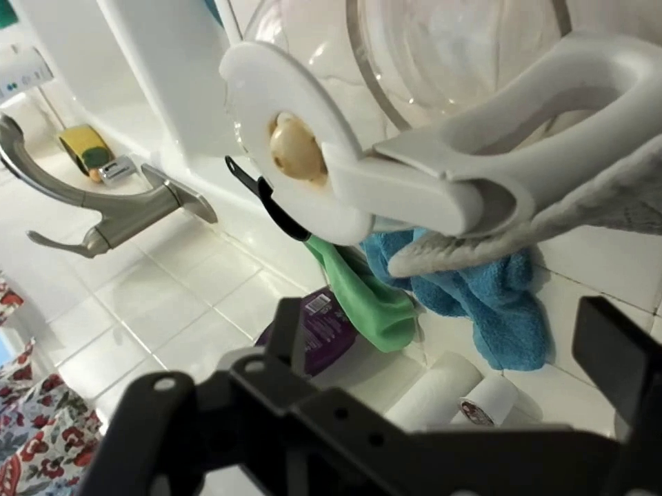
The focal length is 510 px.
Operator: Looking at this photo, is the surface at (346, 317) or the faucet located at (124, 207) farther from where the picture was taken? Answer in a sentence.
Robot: That's the faucet located at (124, 207).
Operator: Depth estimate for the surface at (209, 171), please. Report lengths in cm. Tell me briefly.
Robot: Looks like 80.5 cm.
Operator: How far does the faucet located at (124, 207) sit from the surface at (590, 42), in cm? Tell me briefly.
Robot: About 77.2 cm apart.
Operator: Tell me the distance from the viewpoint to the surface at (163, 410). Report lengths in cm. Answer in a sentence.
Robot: The surface at (163, 410) sits about 9.9 cm away.
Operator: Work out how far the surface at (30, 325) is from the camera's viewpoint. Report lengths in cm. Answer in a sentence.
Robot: That's 83.6 cm.
